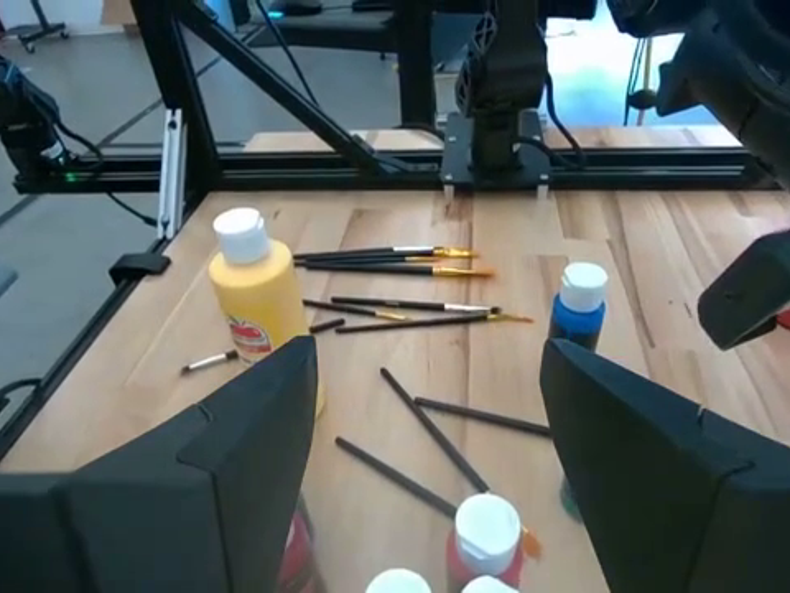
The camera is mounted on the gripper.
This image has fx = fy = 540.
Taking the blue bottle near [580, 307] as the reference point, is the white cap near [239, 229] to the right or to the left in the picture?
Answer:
Left.
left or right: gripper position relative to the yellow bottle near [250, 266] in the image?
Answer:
Right.
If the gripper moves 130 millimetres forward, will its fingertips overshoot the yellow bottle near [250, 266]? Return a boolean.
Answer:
False
